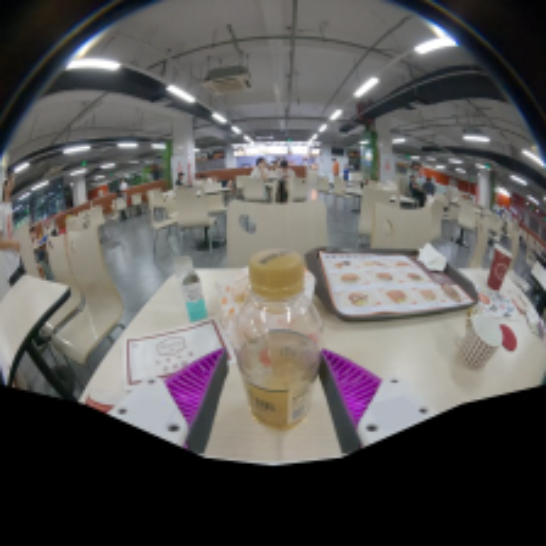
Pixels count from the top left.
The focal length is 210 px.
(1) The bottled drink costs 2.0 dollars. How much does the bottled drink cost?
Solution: 2.0 dollars
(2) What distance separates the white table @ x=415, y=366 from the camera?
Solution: 0.23 metres from the camera.
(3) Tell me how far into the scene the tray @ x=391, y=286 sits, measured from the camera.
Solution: About 0.40 metres from the camera.
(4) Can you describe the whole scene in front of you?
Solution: You are at a pale table in a large dining hall with rows of tables and chairs, long ceiling lights and a few people in the background. On the table are a clear plastic bottle with a yellow-brown cap, a tray with a printed paper liner, paper cups and some printed papers. Your two purple ribbed fingers are on either side of the bottle.
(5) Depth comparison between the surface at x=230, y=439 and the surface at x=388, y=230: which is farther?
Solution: The farther one is the surface at x=388, y=230.
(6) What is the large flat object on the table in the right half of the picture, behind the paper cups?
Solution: A tray with a printed paper liner
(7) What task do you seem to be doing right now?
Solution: Grasping or handling a plastic bottle on a dining table.
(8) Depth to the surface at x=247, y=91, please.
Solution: It's roughly 3.74 metres from the lens.
